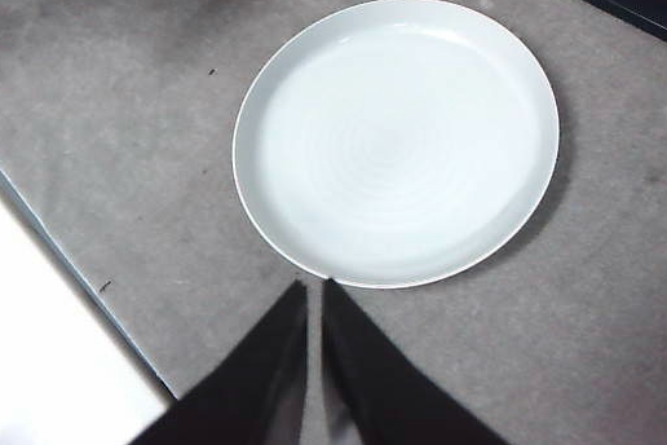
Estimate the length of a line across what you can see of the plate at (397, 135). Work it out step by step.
Physical size ≈ 18.5 cm
Edge pixels: (233, 143), (557, 143)
Apparent size = 557 - 233 = 324 px
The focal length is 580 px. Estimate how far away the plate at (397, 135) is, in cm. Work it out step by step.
Depth = focal length * physical size / apparent size = 580 * 18.5 / 324 = 33.1 cm
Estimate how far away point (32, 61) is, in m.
0.461
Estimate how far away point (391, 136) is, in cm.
34.9
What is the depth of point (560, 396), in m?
0.274
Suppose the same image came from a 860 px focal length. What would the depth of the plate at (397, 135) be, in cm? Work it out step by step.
Depth = focal length * physical size / apparent size = 860 * 18.5 / 324 = 49.1 cm
